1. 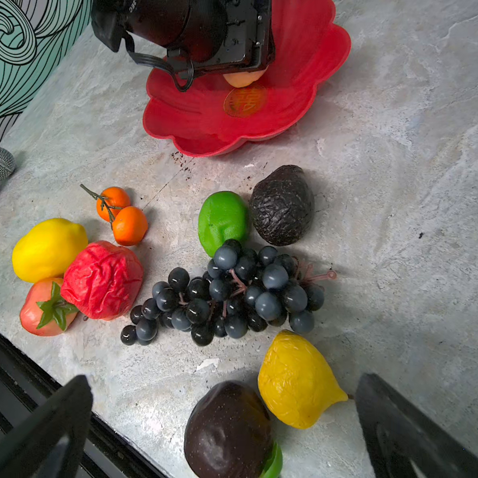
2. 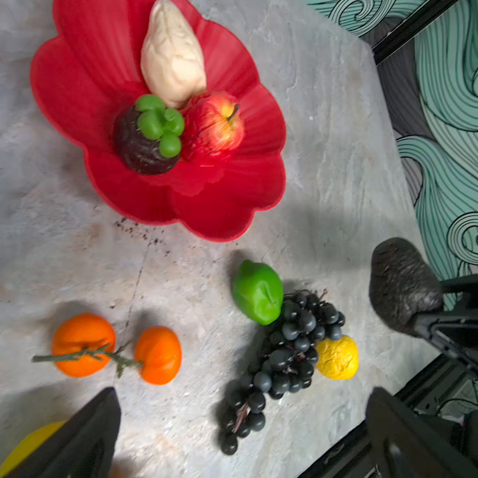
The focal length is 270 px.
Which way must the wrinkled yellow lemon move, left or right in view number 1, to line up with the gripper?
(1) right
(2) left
(2)
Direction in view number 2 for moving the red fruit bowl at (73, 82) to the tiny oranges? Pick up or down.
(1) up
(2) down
(2)
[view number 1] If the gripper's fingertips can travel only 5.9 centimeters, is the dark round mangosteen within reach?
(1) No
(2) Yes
(1)
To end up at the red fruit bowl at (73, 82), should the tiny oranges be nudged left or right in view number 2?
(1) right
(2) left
(2)
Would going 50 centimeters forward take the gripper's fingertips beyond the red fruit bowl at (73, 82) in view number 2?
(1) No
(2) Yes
(2)
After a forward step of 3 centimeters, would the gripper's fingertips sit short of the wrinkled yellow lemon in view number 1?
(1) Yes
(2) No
(1)
